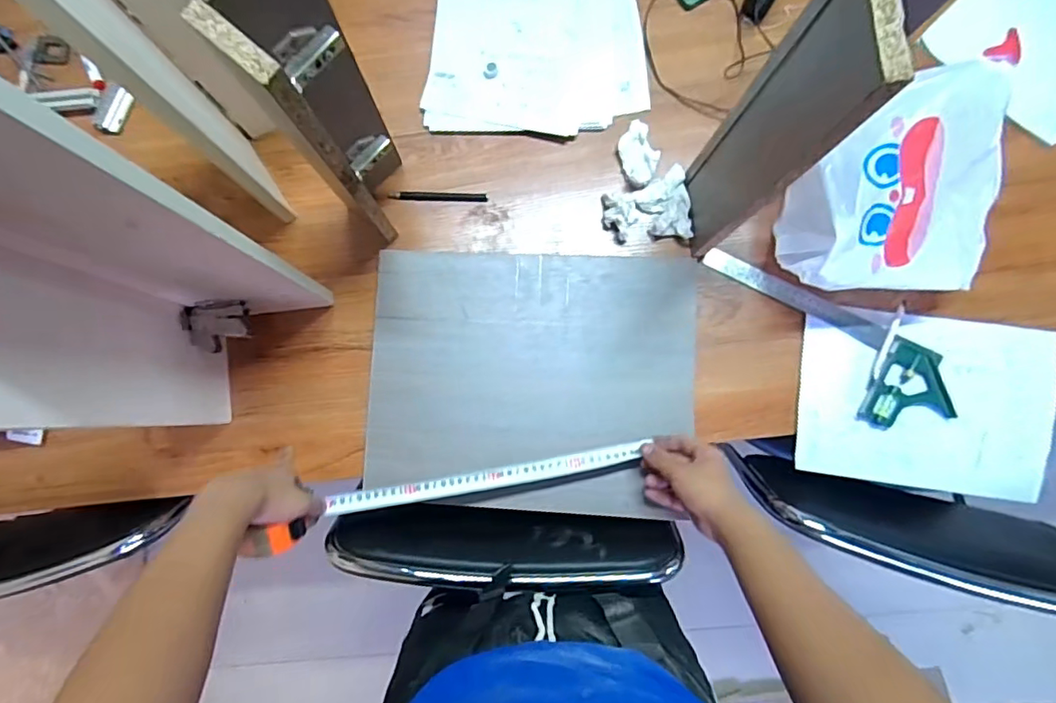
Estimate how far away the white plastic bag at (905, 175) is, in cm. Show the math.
Opposite edges: (785, 191), (1001, 190)
True size across the view ~ 24.7 cm
Size in the image = sqrt((1001 - 785)**2 + (191 - 190)**2) = 216 px
Focal length ~ 560 px
Distance from the camera = focal length * true size / size in the image = 560 * 24.7 / 216 = 64.0 cm
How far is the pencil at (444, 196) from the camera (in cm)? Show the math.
Opposite edges: (387, 195), (488, 198)
True size across the view ~ 13.9 cm
Size in the image = sqrt((488 - 387)**2 + (198 - 195)**2) = 101 px
Distance from the camera = focal length * true size / size in the image = 560 * 13.9 / 101 = 77.1 cm
